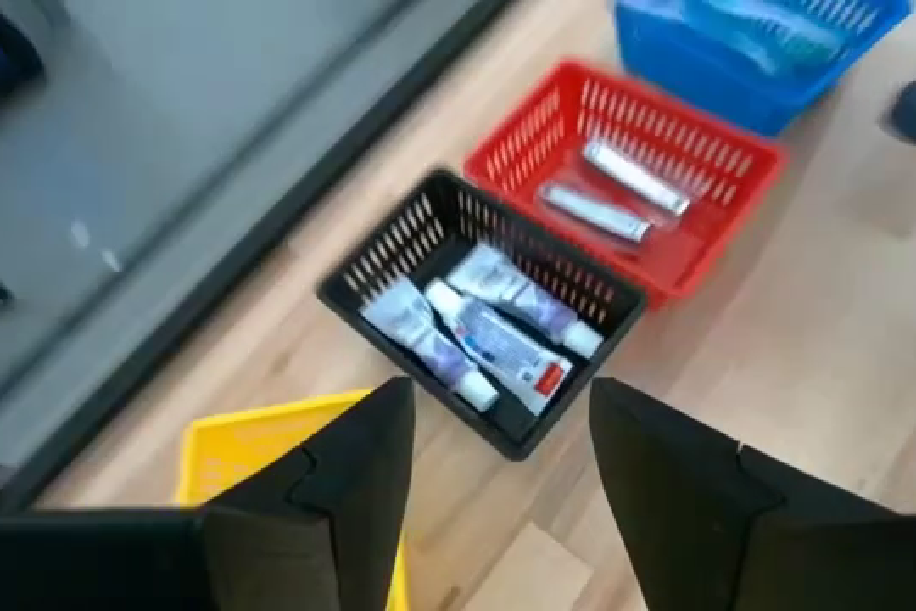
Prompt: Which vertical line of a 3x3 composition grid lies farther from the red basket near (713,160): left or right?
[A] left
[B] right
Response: A

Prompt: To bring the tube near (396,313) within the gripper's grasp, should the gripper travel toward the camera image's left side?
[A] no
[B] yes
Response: B

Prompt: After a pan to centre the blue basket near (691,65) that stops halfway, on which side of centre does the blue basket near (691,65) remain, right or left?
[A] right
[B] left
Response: A

